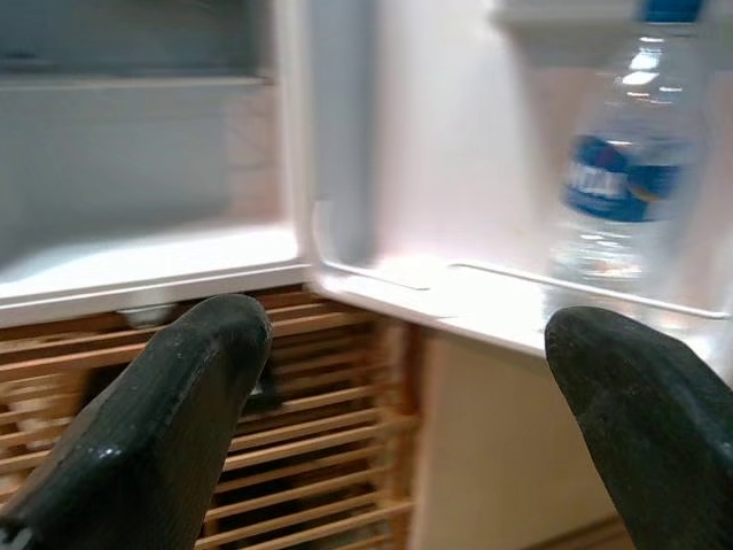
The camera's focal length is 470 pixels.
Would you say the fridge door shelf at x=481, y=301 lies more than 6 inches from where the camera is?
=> yes
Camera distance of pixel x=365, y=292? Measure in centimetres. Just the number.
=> 40.4
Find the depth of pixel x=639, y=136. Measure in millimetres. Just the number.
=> 255
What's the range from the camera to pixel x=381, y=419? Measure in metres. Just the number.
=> 0.687
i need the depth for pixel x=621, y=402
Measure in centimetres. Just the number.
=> 7.4
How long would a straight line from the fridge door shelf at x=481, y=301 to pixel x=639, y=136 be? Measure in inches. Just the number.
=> 6.5
